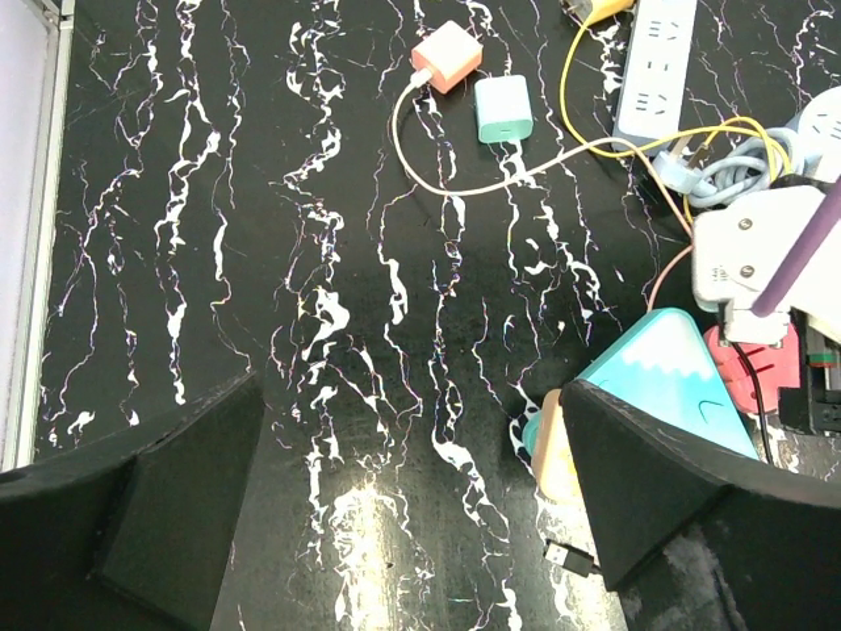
Query: The distance from the gripper fingertips to the white power strip at column 664, row 23 is what? No need to be exact.
Result: 0.41m away.
Query: can u tell if the white adapter at column 816, row 124 is left or right of gripper
Result: It's right for the white adapter at column 816, row 124.
Query: How far must you still advance to be level with the white adapter at column 816, row 124? No need to be exact.
Result: Around 0.27m forward.
